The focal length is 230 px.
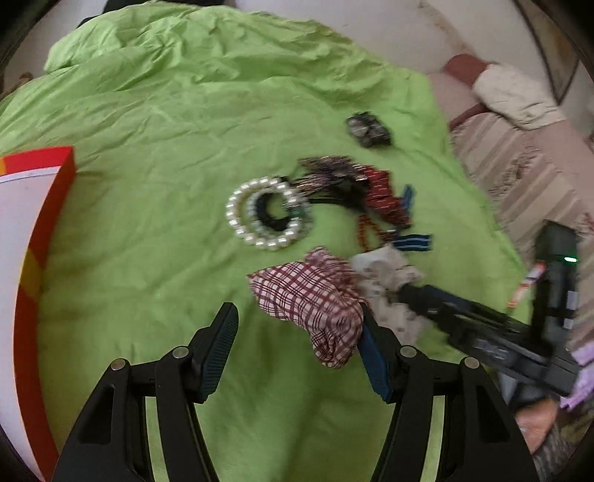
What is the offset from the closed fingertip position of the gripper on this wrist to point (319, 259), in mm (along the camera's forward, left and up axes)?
(15, -16, 27)

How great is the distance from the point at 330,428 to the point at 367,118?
1.544ft

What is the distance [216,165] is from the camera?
20.2 centimetres

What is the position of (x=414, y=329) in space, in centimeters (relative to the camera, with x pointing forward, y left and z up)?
(14.1, -8.5, -5.8)

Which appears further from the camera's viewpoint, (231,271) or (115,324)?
(231,271)

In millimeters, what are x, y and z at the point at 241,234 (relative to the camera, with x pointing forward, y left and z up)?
(167, 40, 10)

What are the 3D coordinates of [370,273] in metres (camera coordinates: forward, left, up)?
(0.161, -0.055, -0.018)

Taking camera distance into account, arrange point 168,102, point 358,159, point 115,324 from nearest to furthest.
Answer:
1. point 115,324
2. point 168,102
3. point 358,159

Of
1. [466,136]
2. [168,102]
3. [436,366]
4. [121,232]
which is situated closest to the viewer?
[436,366]

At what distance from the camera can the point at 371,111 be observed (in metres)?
0.451

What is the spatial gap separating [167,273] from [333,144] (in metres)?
0.302

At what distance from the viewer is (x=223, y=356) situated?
88 millimetres

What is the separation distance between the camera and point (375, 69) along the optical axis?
1.367 feet

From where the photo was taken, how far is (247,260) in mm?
159

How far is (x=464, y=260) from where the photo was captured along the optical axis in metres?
0.291

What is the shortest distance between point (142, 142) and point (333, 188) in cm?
21.1

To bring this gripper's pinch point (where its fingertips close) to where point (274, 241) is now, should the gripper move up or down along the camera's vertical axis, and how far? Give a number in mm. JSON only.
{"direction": "up", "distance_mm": 40}

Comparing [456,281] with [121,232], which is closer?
[121,232]

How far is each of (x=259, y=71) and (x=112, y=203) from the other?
1.226 ft

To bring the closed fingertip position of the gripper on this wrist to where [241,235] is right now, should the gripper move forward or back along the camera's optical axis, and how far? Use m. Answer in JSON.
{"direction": "forward", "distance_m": 0.037}

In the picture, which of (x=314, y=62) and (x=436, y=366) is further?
(x=314, y=62)

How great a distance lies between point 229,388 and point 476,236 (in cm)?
50.0

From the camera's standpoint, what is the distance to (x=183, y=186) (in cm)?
17.3

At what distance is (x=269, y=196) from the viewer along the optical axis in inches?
8.02

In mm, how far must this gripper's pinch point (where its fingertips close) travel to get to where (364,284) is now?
57

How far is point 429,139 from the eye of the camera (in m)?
0.447

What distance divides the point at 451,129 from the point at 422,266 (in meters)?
0.650
